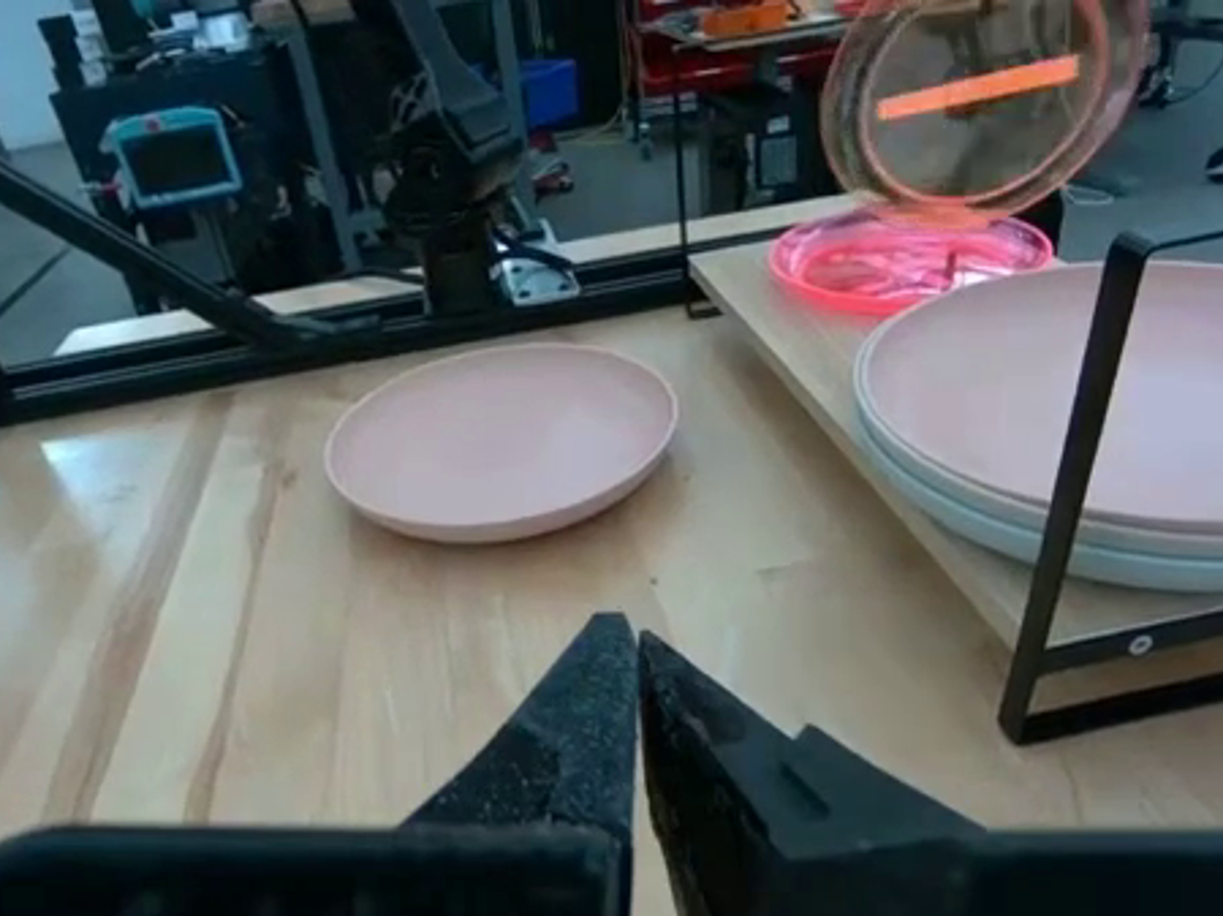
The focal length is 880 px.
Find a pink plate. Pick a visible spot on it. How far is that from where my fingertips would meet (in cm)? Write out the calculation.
Where the fingertips would meet: pixel (617, 647), depth ≈ 10.9 cm
Pink plate: pixel (509, 438), depth ≈ 51.5 cm
Ahead = object depth - fingertip depth = 51.5 - 10.9 = 40.6 cm
Right of the fingertips ≈ -2.4 cm
Down from the fingertips ≈ -5.2 cm
Total distance = √(ahead² + right² + down²) = √(40.6² + (-2.4)² + (-5.2)²) = 41.0 cm
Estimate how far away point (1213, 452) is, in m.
0.310
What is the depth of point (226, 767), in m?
0.338
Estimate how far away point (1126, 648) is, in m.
0.281
